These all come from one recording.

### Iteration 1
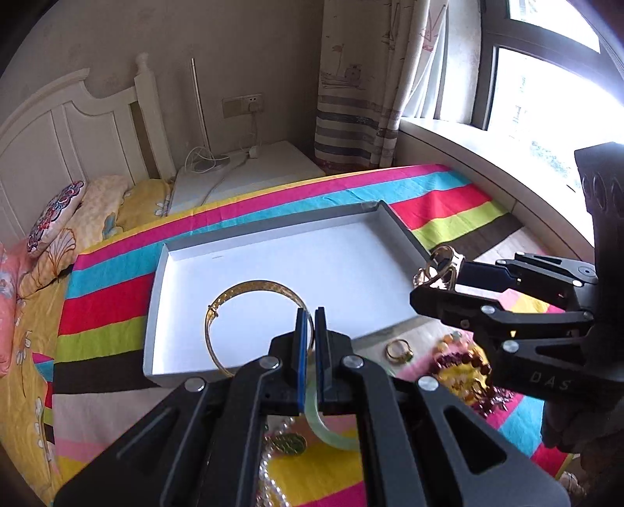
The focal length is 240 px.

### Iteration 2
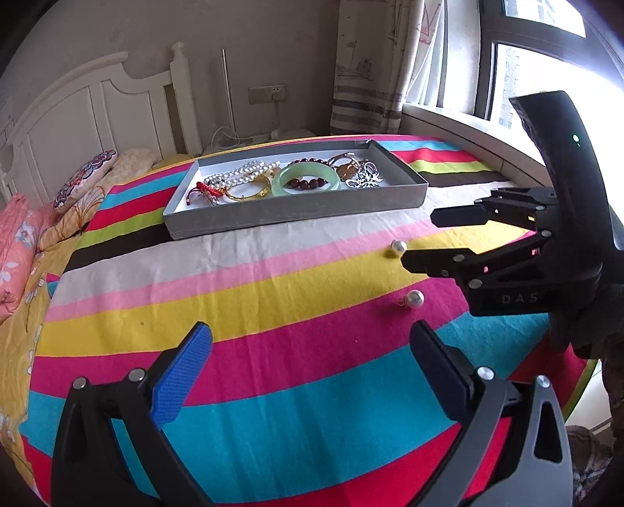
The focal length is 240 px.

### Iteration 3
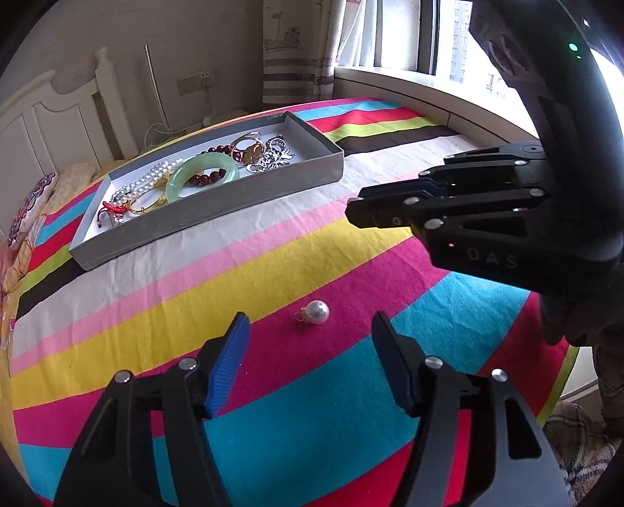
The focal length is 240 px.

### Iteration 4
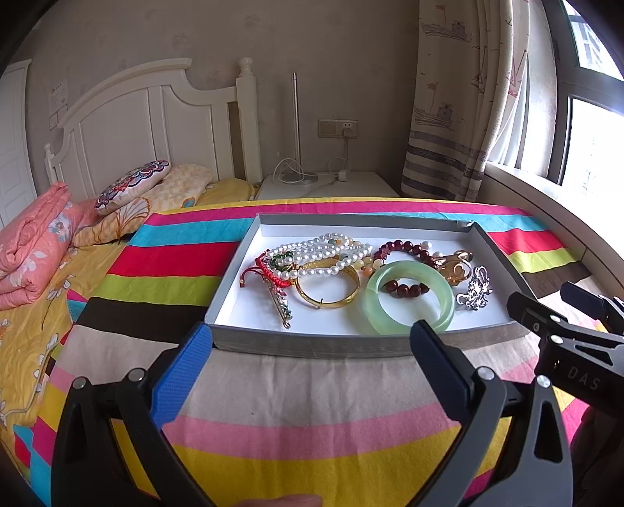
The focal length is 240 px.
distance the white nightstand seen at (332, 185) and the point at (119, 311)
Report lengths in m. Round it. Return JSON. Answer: {"result_m": 0.83}
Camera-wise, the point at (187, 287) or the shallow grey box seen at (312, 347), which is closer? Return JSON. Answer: {"result": "shallow grey box seen at (312, 347)"}
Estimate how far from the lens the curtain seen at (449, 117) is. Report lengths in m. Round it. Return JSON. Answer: {"result_m": 0.63}
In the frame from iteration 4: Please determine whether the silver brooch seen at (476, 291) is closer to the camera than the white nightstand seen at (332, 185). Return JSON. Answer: {"result": true}
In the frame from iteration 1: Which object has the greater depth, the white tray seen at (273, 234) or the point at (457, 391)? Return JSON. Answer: {"result": "white tray seen at (273, 234)"}
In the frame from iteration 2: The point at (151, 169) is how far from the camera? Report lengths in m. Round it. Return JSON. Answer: {"result_m": 0.84}
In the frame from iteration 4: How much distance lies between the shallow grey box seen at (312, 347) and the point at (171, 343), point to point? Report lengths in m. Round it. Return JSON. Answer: {"result_m": 0.12}
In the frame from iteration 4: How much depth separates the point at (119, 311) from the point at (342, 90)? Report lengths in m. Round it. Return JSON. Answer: {"result_m": 0.67}
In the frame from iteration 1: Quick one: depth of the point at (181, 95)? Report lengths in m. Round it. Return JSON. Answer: {"result_m": 0.72}
